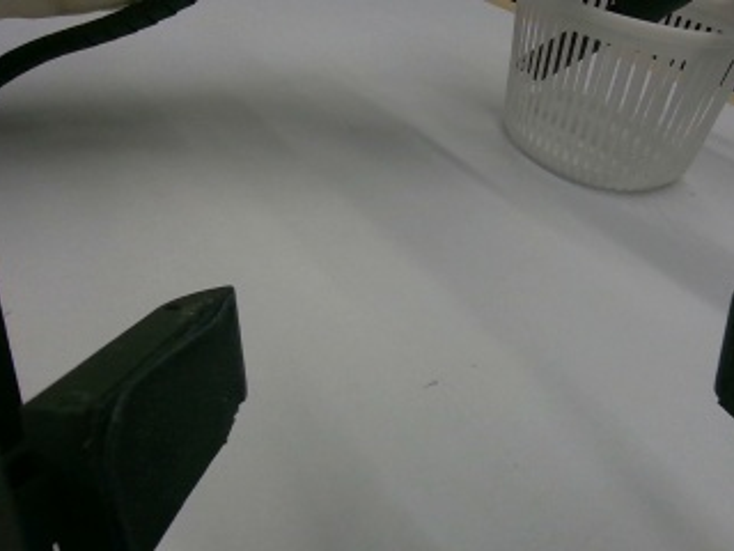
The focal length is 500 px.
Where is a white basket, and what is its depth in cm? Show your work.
Pixel: (622, 81)
Opposite edges: (508, 95), (728, 95)
Apparent size = 728 - 508 = 220 px
True size ≈ 12.2 cm
Depth = focal length * true size / apparent size = 500 * 12.2 / 220 = 27.7 cm
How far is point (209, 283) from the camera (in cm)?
22.0
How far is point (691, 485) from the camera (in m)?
0.167
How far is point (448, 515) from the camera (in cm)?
15.4
